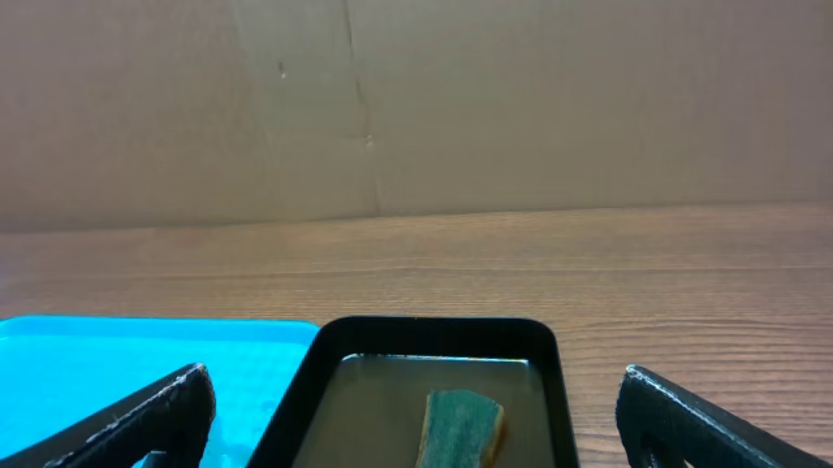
Tell me how to nudge the arm so it's aiming right at the sponge @ (464, 416). Give it in inches. Answer: Right 1.3 in; down 5.9 in
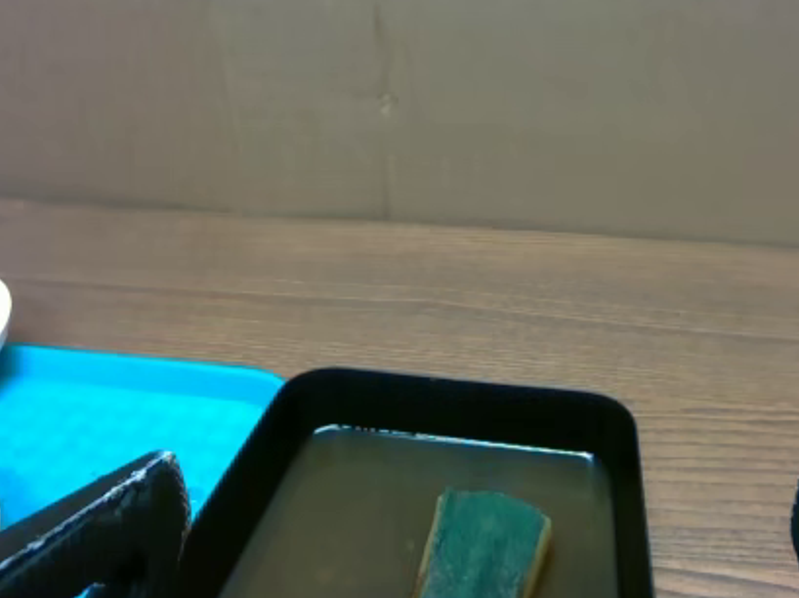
Tell me how to nudge the arm so it's aiming right at the sponge @ (485, 550). Give it in inches. Answer: Left 0.0 in; down 5.8 in
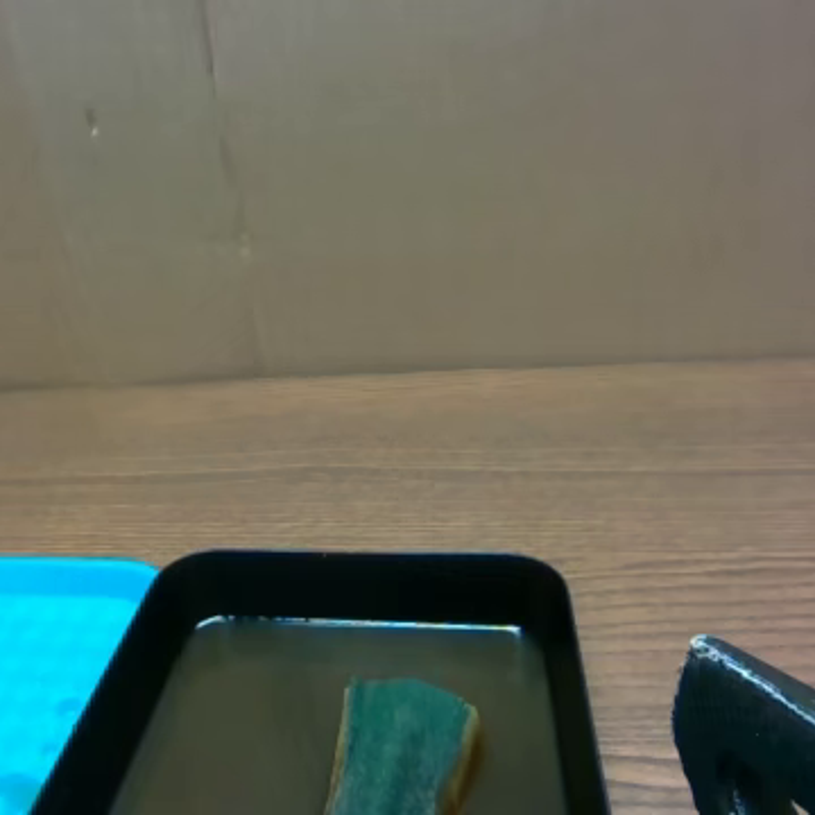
Tell me how to nudge the arm so it's aiming right at the sponge @ (408, 725). Give it in inches. Answer: Right 1.3 in; down 5.9 in
